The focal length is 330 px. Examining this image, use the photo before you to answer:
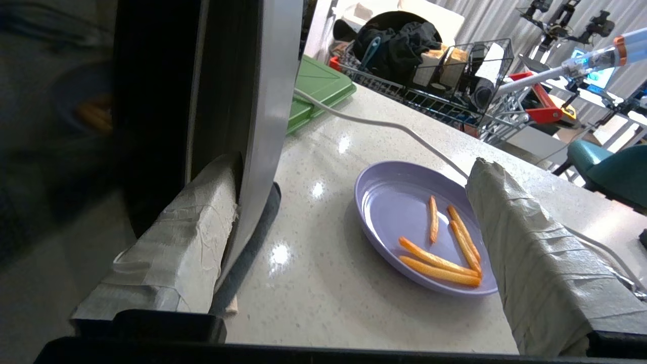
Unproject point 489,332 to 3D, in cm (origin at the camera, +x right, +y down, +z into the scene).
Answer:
(16.0, 14.5, 31.5)

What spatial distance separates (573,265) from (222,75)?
0.428ft

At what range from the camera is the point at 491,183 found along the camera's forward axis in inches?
4.38

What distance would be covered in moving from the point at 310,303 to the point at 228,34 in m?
0.227

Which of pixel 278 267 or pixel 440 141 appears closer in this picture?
pixel 278 267

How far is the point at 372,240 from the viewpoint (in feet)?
1.081

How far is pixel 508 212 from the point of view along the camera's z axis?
0.325 ft

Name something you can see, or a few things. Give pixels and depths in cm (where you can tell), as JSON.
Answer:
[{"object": "white cable", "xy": [374, 123]}, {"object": "green board", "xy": [316, 85], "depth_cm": 53.5}, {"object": "wire rack", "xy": [445, 85]}]

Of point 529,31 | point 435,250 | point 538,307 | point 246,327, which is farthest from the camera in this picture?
point 529,31

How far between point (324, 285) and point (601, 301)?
0.246m

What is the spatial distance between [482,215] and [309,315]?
7.85 inches

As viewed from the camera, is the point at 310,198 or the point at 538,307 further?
the point at 310,198

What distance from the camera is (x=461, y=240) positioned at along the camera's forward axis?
0.384 metres

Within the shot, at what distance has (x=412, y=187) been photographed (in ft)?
1.473

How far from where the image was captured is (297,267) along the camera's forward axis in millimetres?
308

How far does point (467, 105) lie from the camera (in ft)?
3.094

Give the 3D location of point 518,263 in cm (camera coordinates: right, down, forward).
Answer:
(5.4, 2.2, 9.1)

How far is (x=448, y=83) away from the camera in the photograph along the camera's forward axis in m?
0.985
